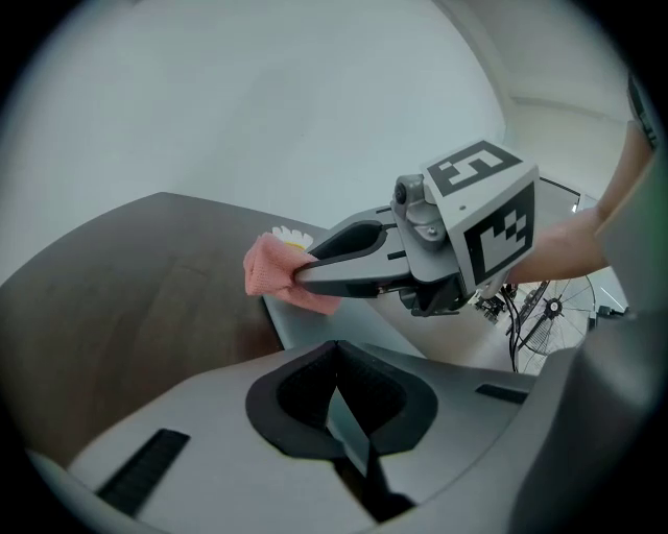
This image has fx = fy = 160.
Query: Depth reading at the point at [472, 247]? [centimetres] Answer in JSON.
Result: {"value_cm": 6.5}
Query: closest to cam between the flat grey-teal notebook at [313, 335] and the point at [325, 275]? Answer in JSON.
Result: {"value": "point at [325, 275]"}
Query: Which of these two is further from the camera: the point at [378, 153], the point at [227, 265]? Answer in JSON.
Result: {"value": "point at [378, 153]"}
